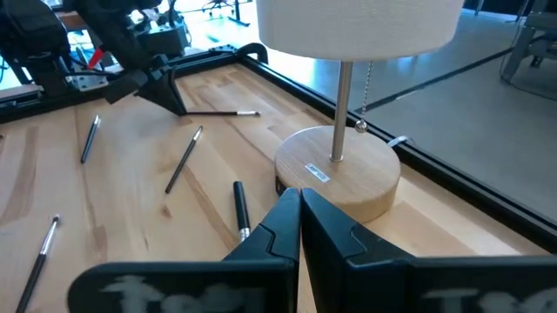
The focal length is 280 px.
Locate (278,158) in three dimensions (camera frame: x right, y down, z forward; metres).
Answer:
(0.002, 0.005, 0.320)

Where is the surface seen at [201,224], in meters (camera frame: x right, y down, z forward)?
(-0.078, 0.073, 0.291)

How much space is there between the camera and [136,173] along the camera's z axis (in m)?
0.361

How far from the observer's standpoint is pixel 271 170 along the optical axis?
354mm

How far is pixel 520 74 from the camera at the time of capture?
243.9 centimetres

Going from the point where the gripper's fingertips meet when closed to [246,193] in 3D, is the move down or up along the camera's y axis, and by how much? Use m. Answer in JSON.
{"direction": "down", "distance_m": 0.027}

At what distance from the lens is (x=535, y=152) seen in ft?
5.418

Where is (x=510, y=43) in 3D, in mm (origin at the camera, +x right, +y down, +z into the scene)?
(2566, -1210, 3080)

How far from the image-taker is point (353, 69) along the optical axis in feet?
9.010

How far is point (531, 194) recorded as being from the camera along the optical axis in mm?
1410

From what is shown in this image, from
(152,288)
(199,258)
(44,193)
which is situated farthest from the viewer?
(44,193)

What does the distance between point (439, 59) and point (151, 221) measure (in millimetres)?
3303

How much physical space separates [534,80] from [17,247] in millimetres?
3237

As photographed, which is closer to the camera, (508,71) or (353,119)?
(353,119)

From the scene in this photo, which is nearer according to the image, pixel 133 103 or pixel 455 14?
pixel 455 14

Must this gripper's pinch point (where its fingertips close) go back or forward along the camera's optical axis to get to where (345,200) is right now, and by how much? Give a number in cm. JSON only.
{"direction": "forward", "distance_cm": 15.8}

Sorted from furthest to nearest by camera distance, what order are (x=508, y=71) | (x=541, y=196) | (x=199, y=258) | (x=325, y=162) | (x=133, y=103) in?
(x=508, y=71), (x=541, y=196), (x=133, y=103), (x=325, y=162), (x=199, y=258)

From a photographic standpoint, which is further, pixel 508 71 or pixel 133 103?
pixel 508 71

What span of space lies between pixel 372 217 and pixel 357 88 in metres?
2.324

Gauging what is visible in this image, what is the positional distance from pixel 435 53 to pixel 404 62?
446 mm

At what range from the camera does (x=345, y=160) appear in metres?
0.312

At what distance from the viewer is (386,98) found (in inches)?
89.68

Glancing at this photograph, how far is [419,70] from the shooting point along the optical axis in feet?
8.818

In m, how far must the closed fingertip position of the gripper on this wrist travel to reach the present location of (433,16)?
0.147

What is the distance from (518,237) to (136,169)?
1.396ft

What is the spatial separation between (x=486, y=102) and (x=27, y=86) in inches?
103.75

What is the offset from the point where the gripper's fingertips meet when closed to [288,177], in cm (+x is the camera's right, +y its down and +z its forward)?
(0.1, 0.6, 18.5)
